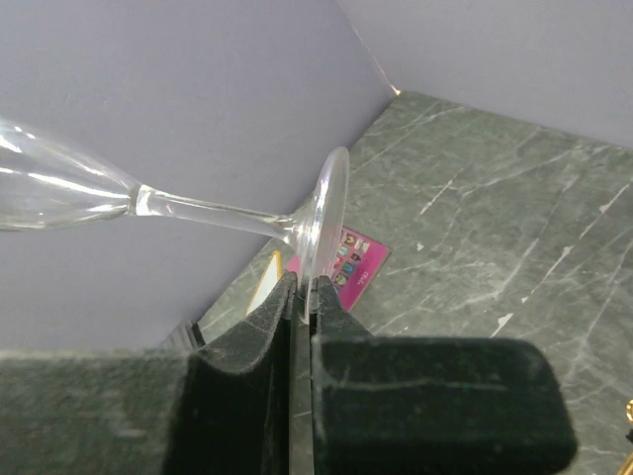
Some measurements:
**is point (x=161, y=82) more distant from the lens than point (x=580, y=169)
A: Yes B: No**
A

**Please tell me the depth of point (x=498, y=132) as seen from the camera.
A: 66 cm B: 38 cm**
A

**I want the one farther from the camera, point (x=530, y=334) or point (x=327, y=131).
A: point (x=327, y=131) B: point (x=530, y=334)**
A

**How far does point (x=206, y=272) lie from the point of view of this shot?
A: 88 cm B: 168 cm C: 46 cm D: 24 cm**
A

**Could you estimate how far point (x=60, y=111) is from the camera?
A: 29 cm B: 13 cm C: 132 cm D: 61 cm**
D

